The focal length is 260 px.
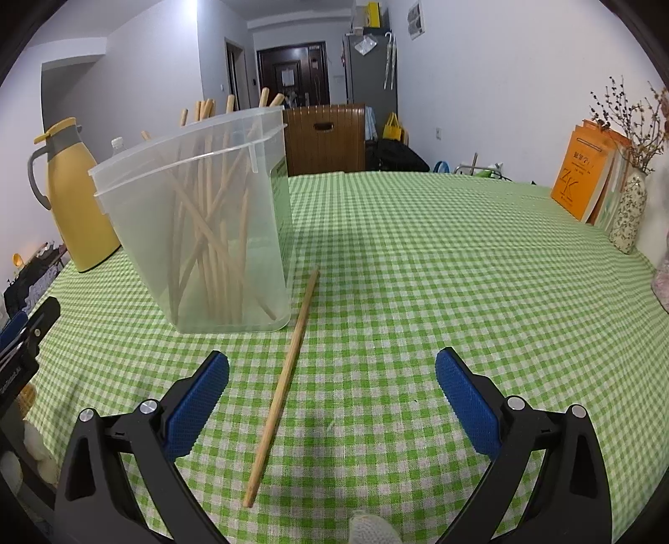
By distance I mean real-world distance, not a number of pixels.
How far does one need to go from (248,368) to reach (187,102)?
2.836 metres

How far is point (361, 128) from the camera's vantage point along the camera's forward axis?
41.21 inches

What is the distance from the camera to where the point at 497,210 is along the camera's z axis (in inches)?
15.92

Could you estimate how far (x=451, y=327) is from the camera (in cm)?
21.3

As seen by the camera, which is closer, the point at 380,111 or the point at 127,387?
the point at 127,387

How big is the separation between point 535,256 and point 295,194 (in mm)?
441

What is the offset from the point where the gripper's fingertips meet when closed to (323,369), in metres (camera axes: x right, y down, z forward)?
(-0.008, 0.035, 0.063)

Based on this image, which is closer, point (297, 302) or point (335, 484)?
point (335, 484)

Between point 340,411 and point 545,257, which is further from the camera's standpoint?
point 545,257

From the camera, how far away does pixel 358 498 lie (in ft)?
0.370

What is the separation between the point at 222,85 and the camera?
7.338ft

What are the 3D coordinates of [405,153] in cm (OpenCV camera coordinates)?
(52.0, -89.5, 165.7)

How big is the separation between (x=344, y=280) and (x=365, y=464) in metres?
0.184

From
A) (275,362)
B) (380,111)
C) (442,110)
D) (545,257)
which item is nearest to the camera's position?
(275,362)

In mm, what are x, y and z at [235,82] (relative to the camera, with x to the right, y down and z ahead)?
(-1346, -2677, 2600)

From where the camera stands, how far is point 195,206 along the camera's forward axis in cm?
13.8

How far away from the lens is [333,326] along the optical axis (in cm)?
22.7

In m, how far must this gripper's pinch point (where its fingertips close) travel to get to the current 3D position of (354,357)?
0.077

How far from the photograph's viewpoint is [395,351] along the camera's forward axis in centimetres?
20.1

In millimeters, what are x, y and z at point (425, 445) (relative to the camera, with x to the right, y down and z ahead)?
(61, 111, 137)

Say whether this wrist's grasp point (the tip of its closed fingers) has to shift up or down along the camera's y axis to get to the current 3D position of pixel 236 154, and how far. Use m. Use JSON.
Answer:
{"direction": "up", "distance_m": 0.104}

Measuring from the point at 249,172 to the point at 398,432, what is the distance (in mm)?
188

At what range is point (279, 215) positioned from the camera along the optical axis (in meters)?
0.189

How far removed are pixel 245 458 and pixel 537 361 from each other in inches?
9.75

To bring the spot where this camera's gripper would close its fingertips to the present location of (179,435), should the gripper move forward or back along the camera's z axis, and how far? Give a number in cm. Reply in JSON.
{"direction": "back", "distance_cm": 7.0}

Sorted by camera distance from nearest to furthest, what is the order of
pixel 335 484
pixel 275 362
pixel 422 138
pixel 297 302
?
1. pixel 335 484
2. pixel 275 362
3. pixel 297 302
4. pixel 422 138

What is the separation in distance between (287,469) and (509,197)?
62.6 cm
